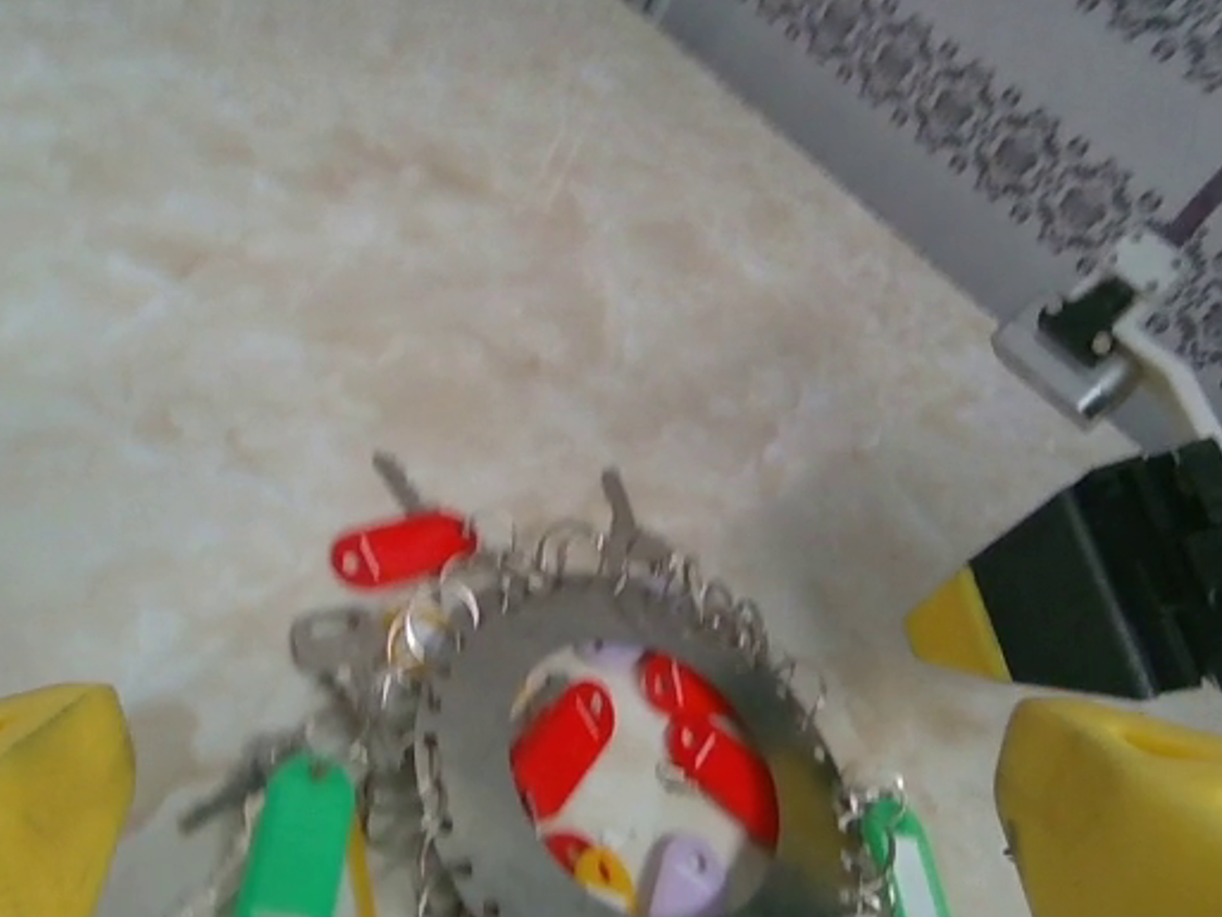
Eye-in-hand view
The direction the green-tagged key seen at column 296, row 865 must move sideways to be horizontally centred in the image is right.
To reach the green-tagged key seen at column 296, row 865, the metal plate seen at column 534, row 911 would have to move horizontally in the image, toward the left.
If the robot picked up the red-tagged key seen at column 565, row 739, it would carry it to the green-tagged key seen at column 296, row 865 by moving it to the left in the frame.
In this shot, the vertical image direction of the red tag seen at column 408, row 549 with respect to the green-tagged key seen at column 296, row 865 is up.
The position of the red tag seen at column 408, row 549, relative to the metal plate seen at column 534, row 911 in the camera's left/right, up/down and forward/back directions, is 1.7 inches left, 3.1 inches up and 2.8 inches forward.
